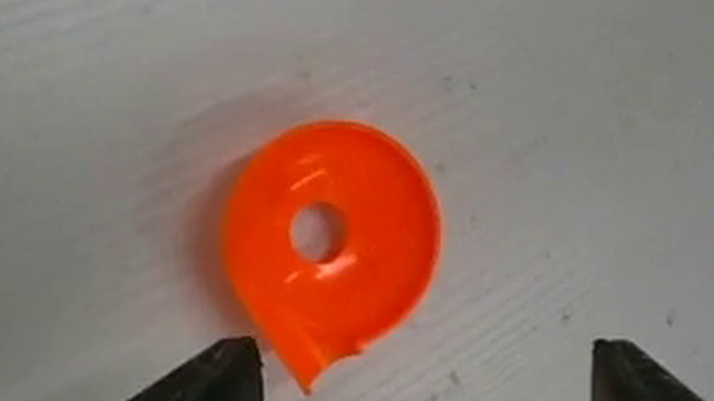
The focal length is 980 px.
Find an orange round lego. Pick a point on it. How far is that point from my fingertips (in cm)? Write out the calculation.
Where the fingertips would meet: at (418, 359), depth ≈ 14.9 cm
Orange round lego: at (319, 302), depth ≈ 20.5 cm
Forward = object depth − fingertip depth = 20.5 − 14.9 = 5.6 cm
Right of the fingertips ≈ -2.3 cm
Down from the fingertips ≈ -0.6 cm
Distance = √(forward² + right² + down²) = √(5.6² + (-2.3)² + (-0.6)²) = 6.1 cm
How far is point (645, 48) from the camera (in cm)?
25.5
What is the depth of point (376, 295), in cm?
20.9
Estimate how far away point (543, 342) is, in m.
0.248
